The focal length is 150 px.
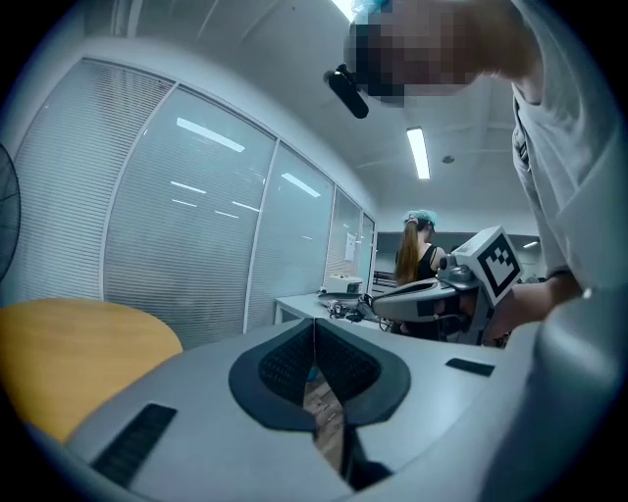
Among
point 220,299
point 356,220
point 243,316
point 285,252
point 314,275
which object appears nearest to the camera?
point 220,299

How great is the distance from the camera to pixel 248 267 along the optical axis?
123.2cm

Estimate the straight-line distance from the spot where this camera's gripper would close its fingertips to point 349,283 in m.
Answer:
1.549

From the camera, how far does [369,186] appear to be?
10.920ft

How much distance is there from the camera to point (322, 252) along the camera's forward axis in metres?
2.014

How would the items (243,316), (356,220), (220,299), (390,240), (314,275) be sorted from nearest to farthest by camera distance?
1. (220,299)
2. (243,316)
3. (314,275)
4. (356,220)
5. (390,240)

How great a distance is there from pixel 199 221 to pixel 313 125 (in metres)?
1.924

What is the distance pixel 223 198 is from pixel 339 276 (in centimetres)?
139.1

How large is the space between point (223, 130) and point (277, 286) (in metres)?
1.515

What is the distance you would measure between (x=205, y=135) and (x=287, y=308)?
1615mm

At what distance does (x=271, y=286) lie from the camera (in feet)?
4.651

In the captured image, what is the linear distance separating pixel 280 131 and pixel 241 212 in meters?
1.009

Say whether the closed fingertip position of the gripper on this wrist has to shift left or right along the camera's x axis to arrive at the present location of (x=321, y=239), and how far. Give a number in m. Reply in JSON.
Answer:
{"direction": "right", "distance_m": 0.083}

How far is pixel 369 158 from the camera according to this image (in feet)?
9.766

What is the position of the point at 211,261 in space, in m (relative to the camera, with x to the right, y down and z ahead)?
(-0.776, 0.091, 0.986)

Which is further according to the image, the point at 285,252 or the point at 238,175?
the point at 285,252

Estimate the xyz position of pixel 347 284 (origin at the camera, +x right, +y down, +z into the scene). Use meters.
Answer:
(0.358, 0.385, 1.552)

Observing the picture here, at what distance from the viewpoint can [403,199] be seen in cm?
344.7

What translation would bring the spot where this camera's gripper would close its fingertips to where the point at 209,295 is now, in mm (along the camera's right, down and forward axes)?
(-816, 305, 867)

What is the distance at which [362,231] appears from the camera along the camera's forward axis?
3.155 metres

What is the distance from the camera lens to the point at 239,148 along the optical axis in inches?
41.36

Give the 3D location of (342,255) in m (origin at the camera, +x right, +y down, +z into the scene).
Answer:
(0.475, 0.104, 2.456)

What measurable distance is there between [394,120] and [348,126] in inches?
32.56

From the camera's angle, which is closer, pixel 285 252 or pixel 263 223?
pixel 263 223

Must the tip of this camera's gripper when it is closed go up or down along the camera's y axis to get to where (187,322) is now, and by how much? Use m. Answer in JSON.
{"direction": "down", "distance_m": 0.489}

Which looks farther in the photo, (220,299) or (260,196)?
(260,196)

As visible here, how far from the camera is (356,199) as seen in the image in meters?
2.761
